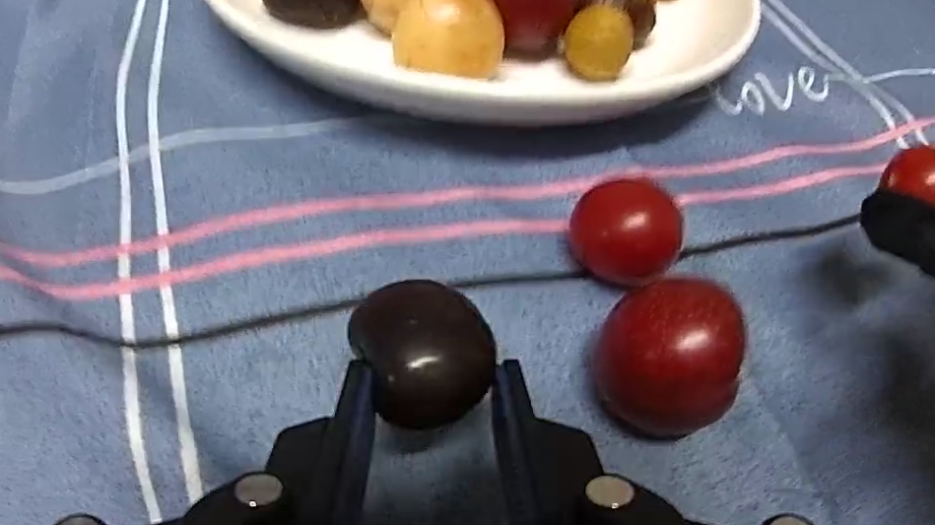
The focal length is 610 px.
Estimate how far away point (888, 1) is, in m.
0.288
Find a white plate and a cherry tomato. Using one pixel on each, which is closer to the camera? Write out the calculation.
White plate: pixel (706, 31), depth ≈ 23.7 cm
Cherry tomato: pixel (625, 230), depth ≈ 15.7 cm
Depths: 15.7 < 23.7
Closer: cherry tomato
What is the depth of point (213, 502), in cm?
7.4
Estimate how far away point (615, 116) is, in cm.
19.2
